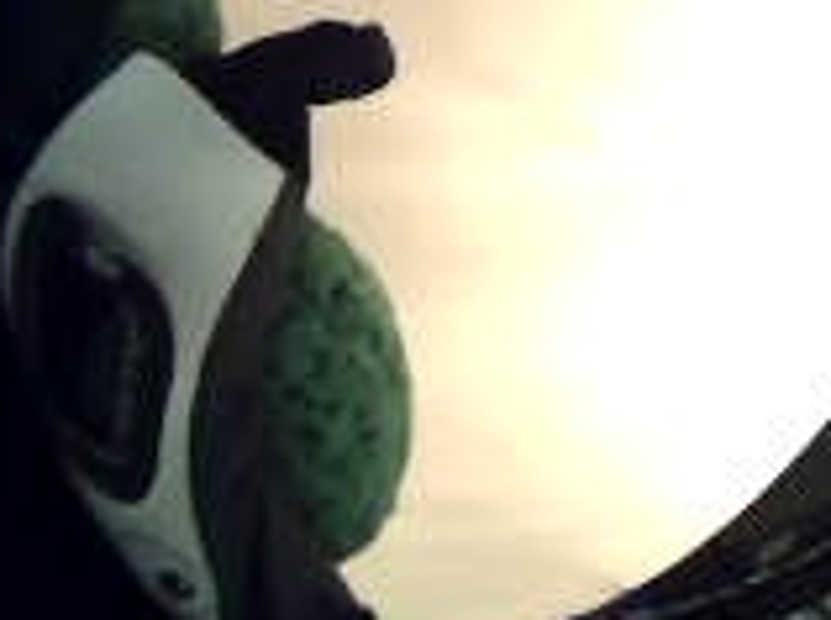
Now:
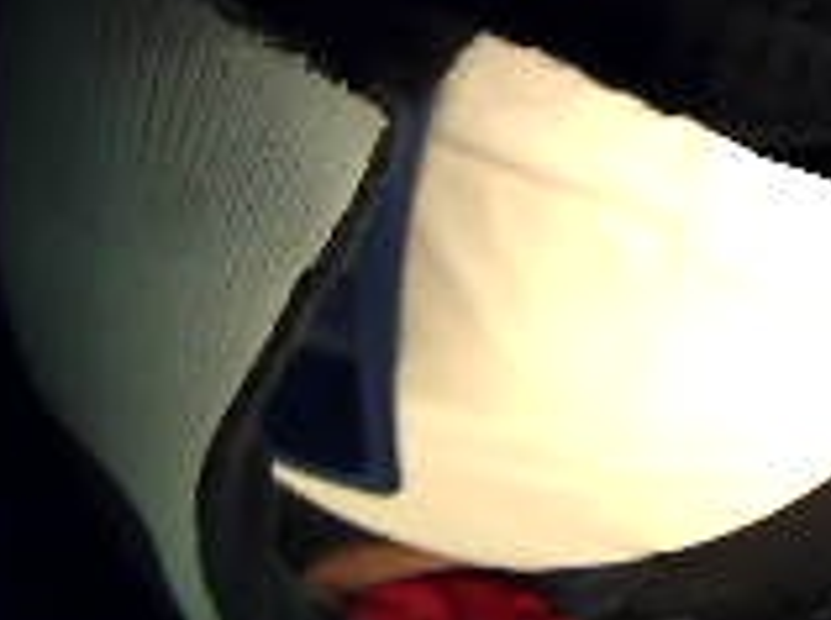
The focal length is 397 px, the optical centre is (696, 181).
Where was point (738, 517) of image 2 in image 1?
[639, 559]
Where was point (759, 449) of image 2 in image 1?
[602, 480]
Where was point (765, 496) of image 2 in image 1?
[669, 526]
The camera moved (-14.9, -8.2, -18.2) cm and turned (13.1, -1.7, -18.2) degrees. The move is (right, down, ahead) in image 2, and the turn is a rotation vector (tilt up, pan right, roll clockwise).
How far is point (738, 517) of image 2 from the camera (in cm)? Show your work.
Same point in image 1: (639, 559)
Lens distortion: too large to triangulate
Estimated depth ~ 30.9 cm
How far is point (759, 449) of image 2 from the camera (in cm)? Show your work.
Same point in image 1: (602, 480)
Lens distortion: too large to triangulate
Estimated depth ~ 31.2 cm
